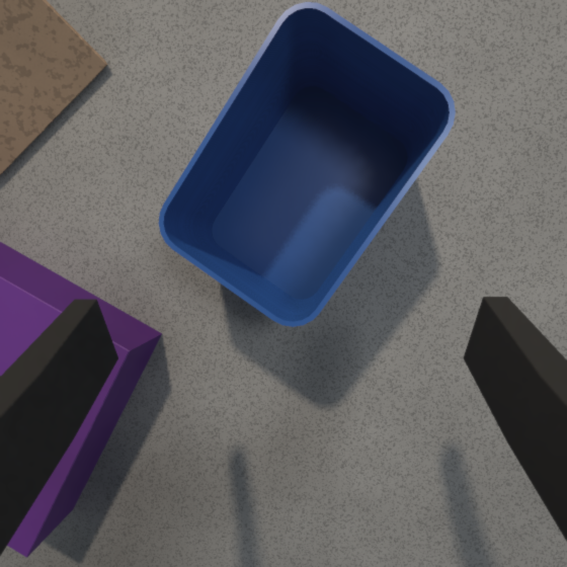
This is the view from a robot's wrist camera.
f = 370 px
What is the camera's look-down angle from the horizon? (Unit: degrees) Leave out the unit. 82
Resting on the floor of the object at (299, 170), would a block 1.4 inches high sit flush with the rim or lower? yes
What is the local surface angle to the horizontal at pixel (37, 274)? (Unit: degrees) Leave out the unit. 90
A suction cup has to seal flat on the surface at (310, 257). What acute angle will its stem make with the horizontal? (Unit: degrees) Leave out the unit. 90
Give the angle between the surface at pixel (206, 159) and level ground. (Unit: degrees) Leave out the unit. 90
